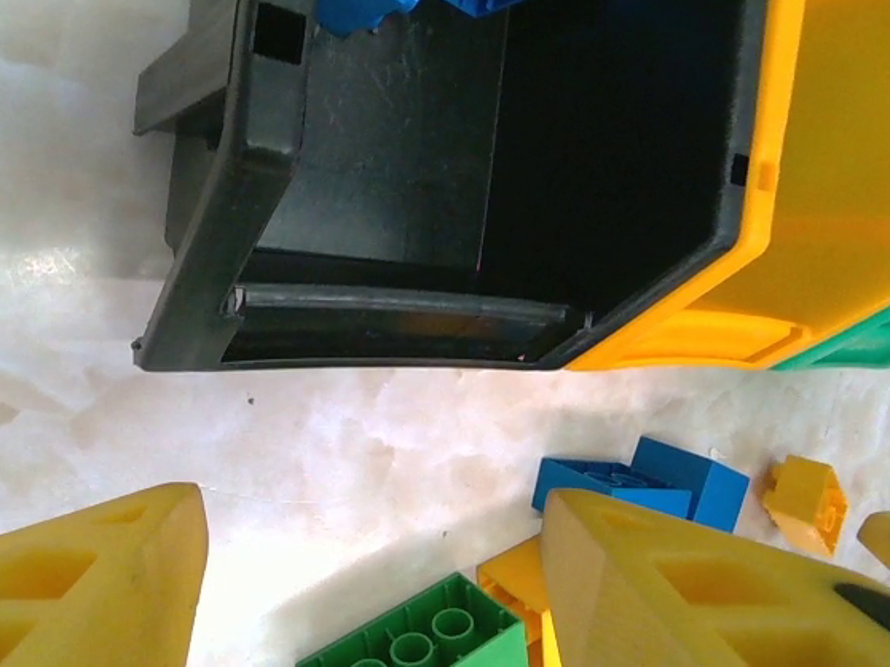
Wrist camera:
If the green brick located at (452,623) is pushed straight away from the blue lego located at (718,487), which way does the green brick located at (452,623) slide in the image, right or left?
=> Left
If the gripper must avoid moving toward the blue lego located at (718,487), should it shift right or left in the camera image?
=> Left
